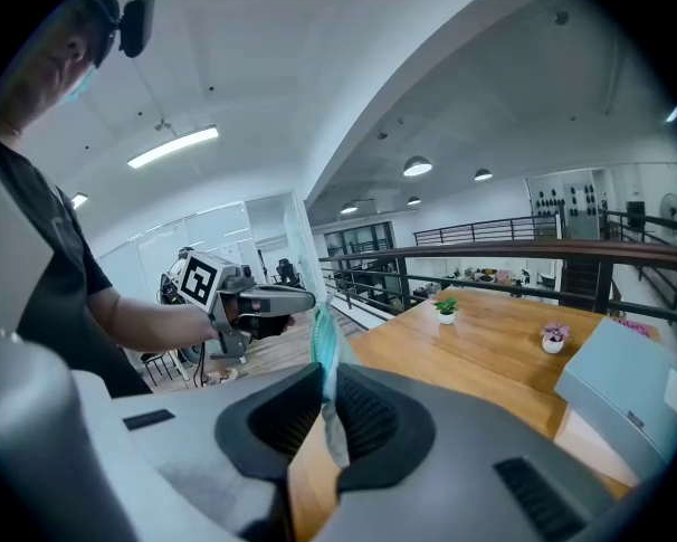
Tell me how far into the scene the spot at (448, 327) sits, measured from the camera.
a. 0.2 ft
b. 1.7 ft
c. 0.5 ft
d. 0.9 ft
b.
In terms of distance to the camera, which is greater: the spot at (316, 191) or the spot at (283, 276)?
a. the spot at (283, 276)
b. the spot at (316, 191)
a.
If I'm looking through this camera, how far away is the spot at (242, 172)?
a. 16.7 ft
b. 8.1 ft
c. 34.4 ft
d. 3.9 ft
b.
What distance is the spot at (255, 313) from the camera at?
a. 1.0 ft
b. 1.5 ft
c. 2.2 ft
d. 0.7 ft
d.
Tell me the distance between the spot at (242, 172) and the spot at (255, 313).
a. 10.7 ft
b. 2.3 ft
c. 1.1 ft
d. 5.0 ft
a.
